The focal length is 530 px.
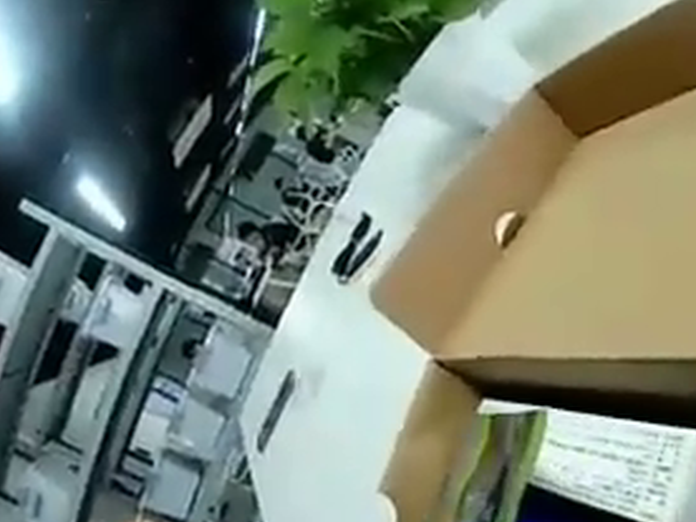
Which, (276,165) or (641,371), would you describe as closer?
(641,371)

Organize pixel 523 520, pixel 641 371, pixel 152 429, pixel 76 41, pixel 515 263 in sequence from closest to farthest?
pixel 641 371 → pixel 523 520 → pixel 515 263 → pixel 76 41 → pixel 152 429

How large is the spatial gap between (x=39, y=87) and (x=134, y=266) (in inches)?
61.99

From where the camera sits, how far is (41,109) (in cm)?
285.8

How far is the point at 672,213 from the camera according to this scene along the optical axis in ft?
0.476

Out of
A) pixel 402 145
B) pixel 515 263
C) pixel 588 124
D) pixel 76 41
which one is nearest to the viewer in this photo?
pixel 515 263

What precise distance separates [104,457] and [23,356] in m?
0.624

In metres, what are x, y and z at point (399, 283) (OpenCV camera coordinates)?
(0.022, 0.010, 0.228)

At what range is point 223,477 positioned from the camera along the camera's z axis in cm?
212.2

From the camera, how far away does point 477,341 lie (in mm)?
195

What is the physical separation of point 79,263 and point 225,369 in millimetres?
991

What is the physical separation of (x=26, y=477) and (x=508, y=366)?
8.315 feet

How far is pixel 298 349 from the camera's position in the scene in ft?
3.678

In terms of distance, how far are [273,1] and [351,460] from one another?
1.723ft

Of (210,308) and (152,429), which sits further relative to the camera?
(152,429)

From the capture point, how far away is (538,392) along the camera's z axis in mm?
180

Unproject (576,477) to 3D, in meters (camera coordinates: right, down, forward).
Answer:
(0.068, 0.065, 0.140)

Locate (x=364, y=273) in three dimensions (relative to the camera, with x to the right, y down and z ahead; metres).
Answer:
(0.028, 0.021, 0.895)

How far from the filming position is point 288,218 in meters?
5.679

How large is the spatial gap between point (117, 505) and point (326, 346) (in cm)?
252.8

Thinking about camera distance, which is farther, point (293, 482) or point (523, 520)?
point (293, 482)

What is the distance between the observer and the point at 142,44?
3.687 meters

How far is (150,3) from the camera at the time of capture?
11.198 feet
